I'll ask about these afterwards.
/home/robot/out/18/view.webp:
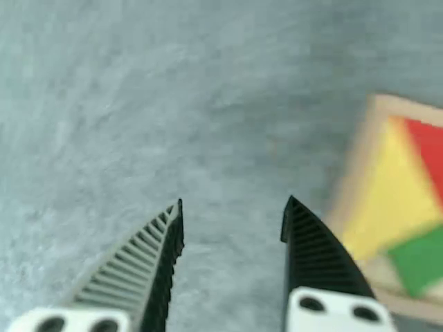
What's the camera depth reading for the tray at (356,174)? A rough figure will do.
7 inches
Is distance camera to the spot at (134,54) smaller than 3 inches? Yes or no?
no
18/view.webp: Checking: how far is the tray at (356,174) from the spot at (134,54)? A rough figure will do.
5 inches
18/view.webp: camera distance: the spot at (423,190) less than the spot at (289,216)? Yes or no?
no
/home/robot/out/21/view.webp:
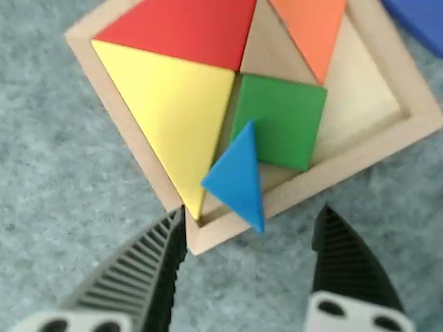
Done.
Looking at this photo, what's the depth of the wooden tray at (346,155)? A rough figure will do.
5 inches
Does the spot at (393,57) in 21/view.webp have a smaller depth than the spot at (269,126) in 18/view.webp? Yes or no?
yes
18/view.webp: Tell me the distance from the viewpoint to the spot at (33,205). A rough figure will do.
7 inches
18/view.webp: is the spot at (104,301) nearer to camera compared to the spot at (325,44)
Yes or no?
yes
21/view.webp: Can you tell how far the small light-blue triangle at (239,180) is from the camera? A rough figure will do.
5 inches
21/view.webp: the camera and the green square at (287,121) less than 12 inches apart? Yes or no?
yes
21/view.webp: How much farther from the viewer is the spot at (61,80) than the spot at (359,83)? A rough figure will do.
1 inch
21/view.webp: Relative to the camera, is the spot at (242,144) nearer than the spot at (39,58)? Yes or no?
yes
